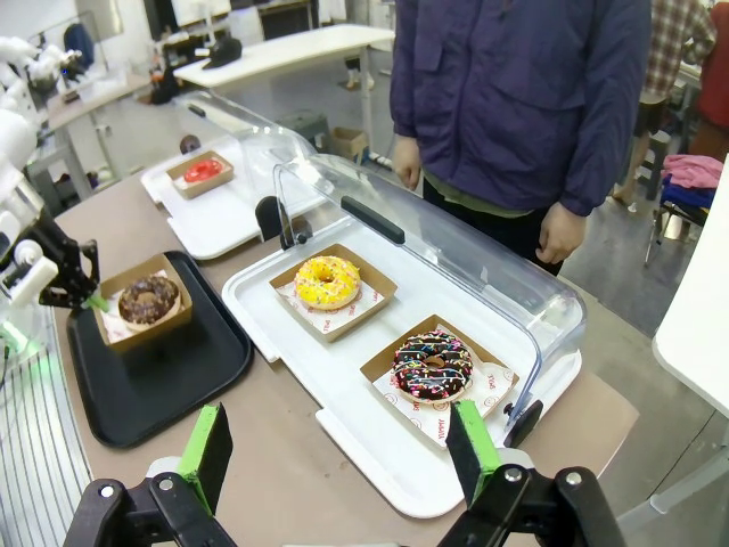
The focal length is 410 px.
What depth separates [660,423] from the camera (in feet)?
3.974

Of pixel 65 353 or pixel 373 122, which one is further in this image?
pixel 373 122

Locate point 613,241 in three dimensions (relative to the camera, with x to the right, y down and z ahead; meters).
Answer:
(1.374, -0.225, 1.995)

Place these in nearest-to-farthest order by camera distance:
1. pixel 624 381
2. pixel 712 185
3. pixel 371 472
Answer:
pixel 371 472
pixel 624 381
pixel 712 185

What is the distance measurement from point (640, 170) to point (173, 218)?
8.961 ft

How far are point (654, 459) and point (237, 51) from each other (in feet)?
8.476

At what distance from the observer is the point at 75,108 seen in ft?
5.467

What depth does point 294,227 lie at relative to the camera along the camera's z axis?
0.642m

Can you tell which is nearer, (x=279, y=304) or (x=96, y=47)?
(x=279, y=304)

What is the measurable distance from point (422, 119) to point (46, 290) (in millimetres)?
650

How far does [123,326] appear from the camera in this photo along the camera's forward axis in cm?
50.9

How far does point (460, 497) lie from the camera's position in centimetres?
37.9

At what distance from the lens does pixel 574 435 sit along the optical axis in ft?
1.380

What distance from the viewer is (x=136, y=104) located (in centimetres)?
259.4

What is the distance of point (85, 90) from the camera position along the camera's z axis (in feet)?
5.908

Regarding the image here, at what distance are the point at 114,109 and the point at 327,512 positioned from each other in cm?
318.1

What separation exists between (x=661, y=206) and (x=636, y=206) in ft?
1.608

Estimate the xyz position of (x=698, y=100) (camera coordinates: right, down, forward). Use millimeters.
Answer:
(2047, -1109, 1747)

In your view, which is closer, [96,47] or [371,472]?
[371,472]

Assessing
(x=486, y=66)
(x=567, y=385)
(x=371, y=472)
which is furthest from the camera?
(x=486, y=66)

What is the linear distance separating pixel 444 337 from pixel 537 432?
16.1cm

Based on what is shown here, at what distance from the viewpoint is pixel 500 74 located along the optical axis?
0.520 m

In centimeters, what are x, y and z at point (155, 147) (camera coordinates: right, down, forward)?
(-155.7, -99.5, 268.3)
